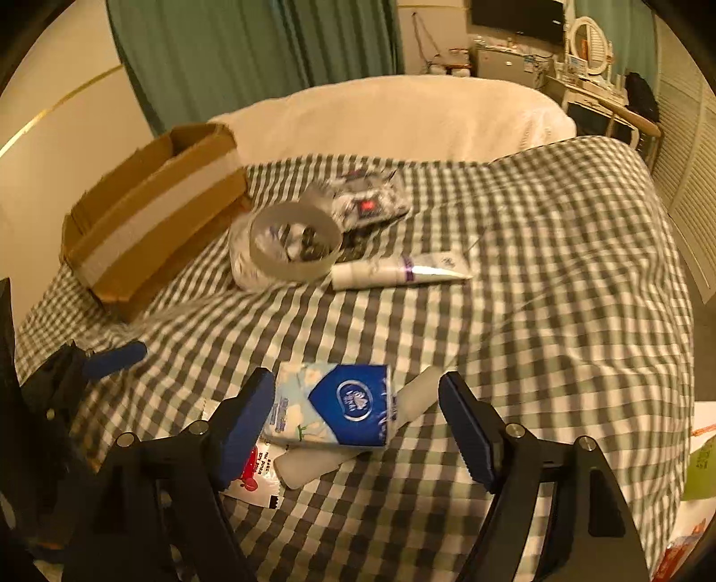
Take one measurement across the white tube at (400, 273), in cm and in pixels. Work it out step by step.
Actual span ~ 2.4 cm
Edge pixels: (399, 256), (402, 285)
Apparent span = sqrt((402 - 399)**2 + (285 - 256)**2) = 29 px
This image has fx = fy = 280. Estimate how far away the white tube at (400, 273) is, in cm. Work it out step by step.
Depth = focal length * actual span / apparent span = 280 * 2.4 / 29 = 23.2 cm
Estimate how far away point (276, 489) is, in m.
0.14
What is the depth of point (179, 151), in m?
0.38
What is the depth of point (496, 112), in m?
0.40
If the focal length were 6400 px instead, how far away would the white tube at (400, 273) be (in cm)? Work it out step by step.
Depth = focal length * actual span / apparent span = 6400 * 2.4 / 29 = 529.7 cm
